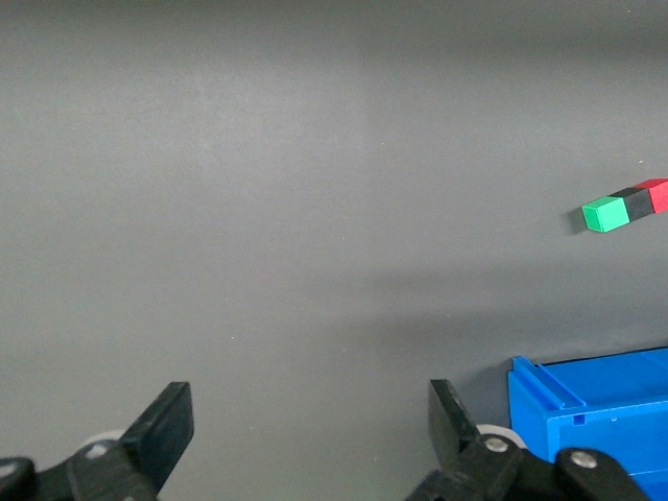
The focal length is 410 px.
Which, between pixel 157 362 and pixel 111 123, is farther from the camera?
pixel 157 362

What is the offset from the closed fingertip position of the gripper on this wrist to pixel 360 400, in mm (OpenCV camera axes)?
(45, 153, 433)

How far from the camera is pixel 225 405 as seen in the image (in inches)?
23.49

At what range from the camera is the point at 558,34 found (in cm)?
51.0

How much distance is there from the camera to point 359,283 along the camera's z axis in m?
0.56

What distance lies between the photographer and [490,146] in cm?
53.4

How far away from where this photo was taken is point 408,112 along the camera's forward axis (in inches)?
20.65

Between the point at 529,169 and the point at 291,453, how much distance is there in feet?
1.75

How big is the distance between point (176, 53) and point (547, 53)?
18.59 inches

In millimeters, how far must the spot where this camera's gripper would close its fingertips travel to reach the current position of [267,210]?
409

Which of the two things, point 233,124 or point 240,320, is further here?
point 240,320

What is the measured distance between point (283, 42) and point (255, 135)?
0.394 feet

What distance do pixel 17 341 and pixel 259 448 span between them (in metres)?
0.38

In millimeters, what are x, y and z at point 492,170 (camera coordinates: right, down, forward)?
(207, -113, 540)

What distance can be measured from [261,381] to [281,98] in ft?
1.29

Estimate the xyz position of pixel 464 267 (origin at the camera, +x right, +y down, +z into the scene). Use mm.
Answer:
(178, 18, 563)

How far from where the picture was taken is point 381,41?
50.8 centimetres

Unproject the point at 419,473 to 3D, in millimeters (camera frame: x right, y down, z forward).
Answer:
(126, 338, 621)

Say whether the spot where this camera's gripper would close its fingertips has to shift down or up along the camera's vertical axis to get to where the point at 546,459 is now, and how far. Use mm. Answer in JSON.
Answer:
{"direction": "down", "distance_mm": 175}

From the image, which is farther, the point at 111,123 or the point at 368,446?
the point at 368,446

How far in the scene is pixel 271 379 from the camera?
59.0 centimetres

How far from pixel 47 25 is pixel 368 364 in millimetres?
607

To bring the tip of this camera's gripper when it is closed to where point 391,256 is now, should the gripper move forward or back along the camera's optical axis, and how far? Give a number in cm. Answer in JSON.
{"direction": "forward", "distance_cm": 39.5}

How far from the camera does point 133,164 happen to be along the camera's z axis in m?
0.53

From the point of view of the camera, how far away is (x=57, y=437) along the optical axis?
602 mm
